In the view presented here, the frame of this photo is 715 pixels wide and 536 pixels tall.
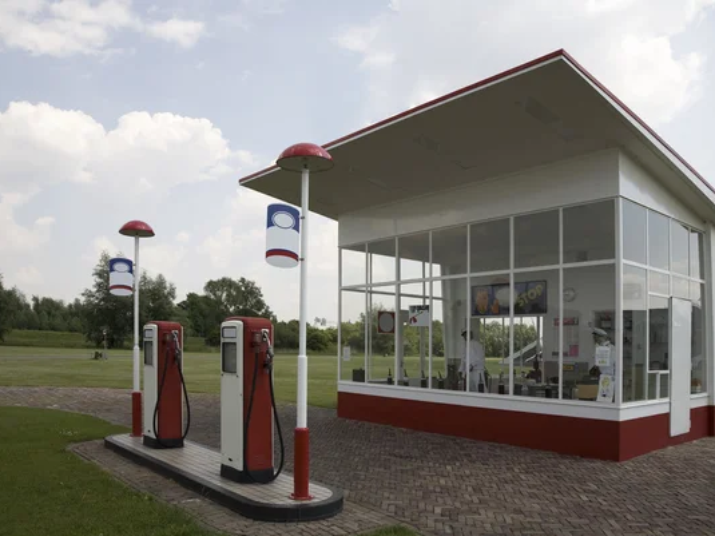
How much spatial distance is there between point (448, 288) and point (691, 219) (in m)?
4.60

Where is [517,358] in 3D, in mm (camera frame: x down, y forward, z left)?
(1587, 10929, -2801)

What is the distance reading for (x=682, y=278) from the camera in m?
11.0

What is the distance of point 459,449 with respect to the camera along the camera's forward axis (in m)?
9.51

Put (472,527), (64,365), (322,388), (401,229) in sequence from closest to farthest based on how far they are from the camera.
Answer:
(472,527), (401,229), (322,388), (64,365)

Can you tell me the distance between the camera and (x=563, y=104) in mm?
8024

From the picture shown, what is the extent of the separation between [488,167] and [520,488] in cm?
527

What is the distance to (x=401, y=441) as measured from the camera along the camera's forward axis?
33.6 ft

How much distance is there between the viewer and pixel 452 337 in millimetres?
12923

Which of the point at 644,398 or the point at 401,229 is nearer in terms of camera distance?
the point at 644,398

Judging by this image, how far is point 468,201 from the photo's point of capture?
11220mm

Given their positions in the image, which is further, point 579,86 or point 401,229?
point 401,229

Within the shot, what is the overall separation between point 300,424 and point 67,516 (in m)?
2.23

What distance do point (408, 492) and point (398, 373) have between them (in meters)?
5.64

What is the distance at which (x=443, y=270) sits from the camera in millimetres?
11857

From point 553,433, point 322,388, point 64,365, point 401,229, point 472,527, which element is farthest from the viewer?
point 64,365

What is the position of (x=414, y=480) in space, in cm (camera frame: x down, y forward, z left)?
(254, 750, -69)

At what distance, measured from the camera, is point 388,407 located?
39.7 feet

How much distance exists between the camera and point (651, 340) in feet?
32.2

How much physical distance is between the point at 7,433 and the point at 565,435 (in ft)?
29.0

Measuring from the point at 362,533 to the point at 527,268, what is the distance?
5.95m

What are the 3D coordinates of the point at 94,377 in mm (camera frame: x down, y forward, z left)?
(4062, 23382, 9757)

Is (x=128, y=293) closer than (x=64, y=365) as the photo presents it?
Yes
